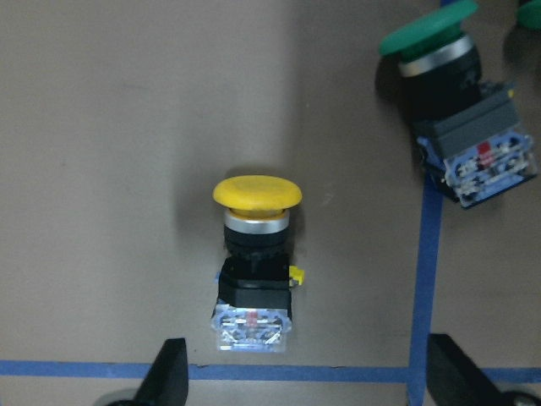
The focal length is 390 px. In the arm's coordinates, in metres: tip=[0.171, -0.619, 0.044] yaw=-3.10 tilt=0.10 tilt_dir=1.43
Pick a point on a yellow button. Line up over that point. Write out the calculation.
Yellow button: at (256, 194)
Spot straight below the gripper: (298, 295)
Offset right in the picture ≈ -0.018 m
Offset up in the picture ≈ 0.060 m
Picture right, in the arm's axes = (cos(yaw), sin(yaw)) = (cos(-3.10), sin(-3.10)) = (-0.999, -0.042)
Picture up, in the arm's axes = (-sin(yaw), cos(yaw)) = (0.042, -0.999)
Move = offset right × picture right + offset up × picture up = -0.018 × (-0.999, -0.042) + 0.060 × (0.042, -0.999) = (0.021, -0.059) m
Goal = tip + move = (0.171, -0.619) + (0.021, -0.059) = (0.192, -0.678) m
Distance to move = √(0.021² + (-0.059)²) = 0.063 m
Lined up already (within 0.02 m)? 0.063 ≥ 0.02, so no
